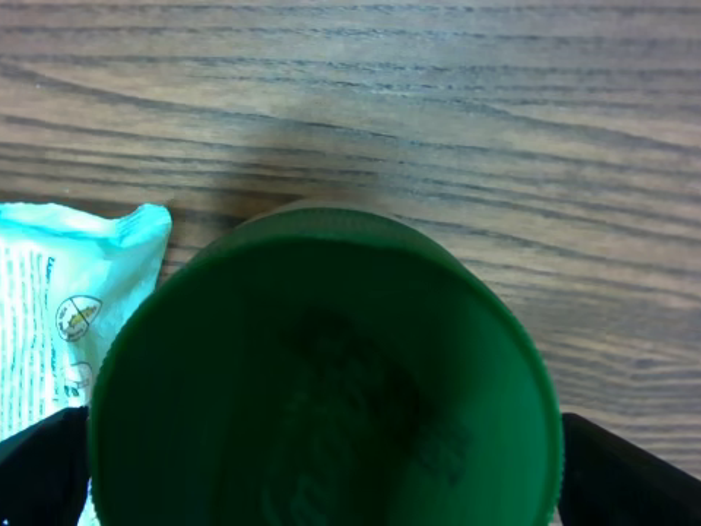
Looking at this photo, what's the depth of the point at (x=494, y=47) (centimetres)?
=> Approximately 13.6 centimetres.
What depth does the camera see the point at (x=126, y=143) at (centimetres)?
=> About 13.5 centimetres from the camera.
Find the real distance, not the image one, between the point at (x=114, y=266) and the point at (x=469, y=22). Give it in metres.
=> Around 0.118 metres.
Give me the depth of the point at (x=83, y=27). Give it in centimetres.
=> It's 12.9 centimetres away.
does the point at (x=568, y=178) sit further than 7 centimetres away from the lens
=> yes
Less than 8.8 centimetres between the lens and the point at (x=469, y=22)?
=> no
